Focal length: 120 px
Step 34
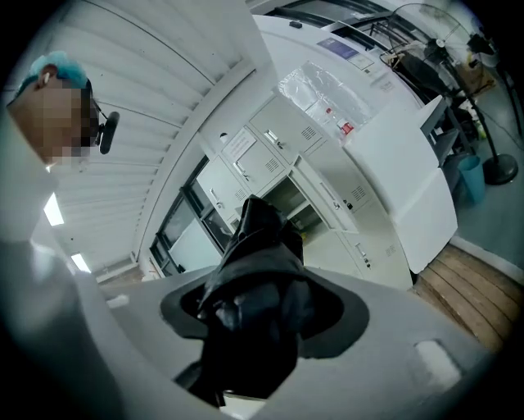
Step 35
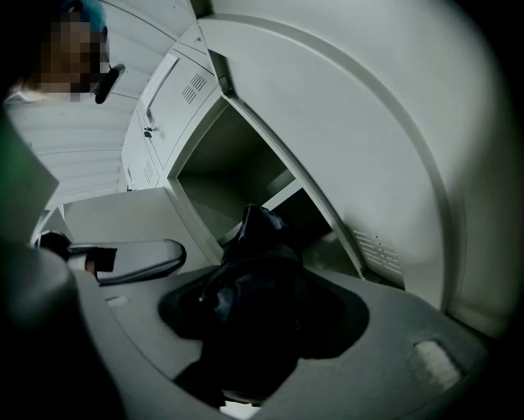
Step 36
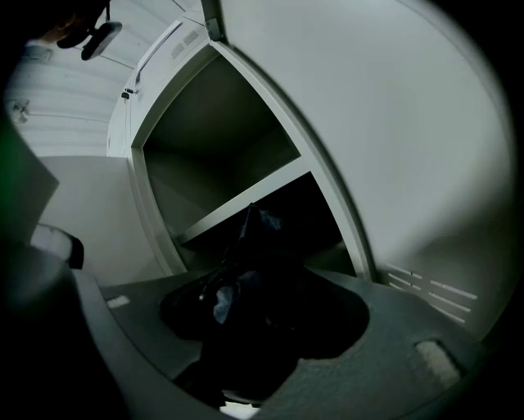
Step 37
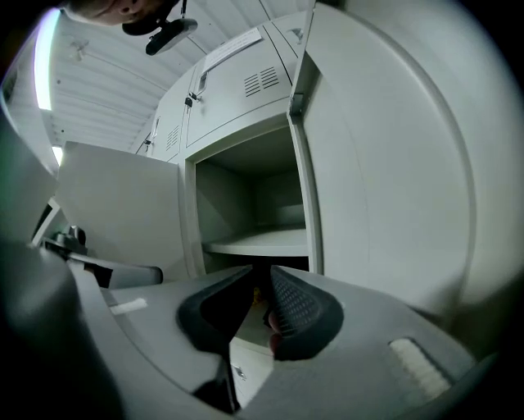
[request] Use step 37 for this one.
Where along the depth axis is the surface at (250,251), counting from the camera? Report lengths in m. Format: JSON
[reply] {"answer_m": 0.25}
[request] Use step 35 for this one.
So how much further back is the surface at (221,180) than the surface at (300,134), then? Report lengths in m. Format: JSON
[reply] {"answer_m": 0.41}
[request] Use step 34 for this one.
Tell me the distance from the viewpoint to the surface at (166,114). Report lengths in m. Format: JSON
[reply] {"answer_m": 1.04}
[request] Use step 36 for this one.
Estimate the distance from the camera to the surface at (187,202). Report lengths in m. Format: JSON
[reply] {"answer_m": 0.29}
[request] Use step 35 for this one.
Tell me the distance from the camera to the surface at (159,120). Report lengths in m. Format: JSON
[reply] {"answer_m": 0.25}
